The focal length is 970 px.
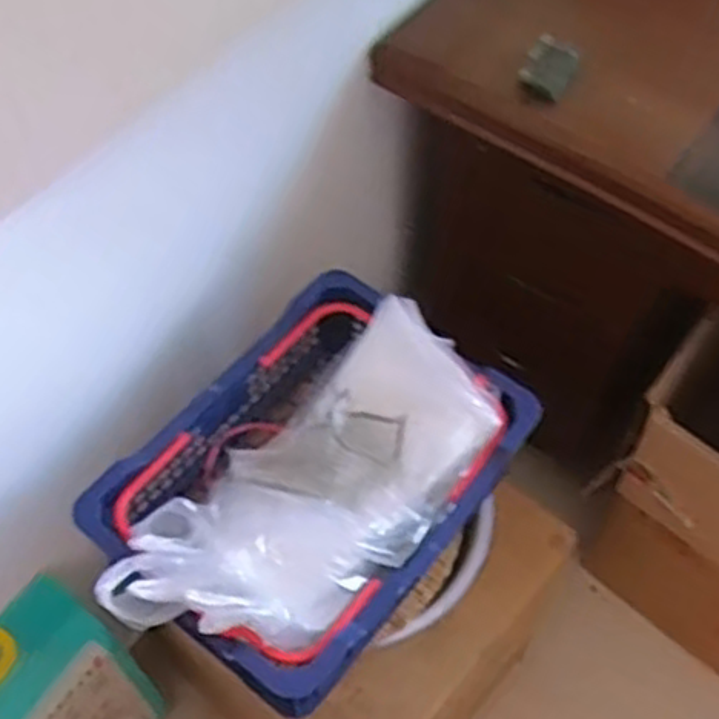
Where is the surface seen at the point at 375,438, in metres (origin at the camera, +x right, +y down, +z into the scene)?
(0.015, 0.075, 0.915)

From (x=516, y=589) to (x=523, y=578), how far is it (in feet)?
0.06

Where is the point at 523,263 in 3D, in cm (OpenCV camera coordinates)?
(23.1, -13.5, 137.0)

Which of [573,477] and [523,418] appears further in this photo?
[573,477]

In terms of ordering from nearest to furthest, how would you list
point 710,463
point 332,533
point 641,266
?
point 332,533
point 710,463
point 641,266

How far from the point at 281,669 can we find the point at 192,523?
149 mm

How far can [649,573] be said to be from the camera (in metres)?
1.33

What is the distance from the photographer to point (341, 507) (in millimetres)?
864

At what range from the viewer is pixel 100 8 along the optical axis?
0.65m

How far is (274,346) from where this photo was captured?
3.223ft

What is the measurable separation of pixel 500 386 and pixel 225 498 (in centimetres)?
28.1

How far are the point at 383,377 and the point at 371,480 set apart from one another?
0.336 feet

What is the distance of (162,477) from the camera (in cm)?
93.8

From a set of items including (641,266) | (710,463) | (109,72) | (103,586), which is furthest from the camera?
(641,266)

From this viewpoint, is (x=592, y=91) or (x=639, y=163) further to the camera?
(x=592, y=91)

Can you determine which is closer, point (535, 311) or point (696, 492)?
point (696, 492)

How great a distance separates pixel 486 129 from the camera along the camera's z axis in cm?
97.8

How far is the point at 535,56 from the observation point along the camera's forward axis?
97.6 cm

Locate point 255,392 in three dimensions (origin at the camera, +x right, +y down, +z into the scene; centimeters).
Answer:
(-10.8, 3.5, 101.9)

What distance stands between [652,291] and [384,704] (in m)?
0.65

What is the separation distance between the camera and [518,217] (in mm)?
1336

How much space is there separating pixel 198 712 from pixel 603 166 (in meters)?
0.98

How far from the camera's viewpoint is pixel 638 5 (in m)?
1.22
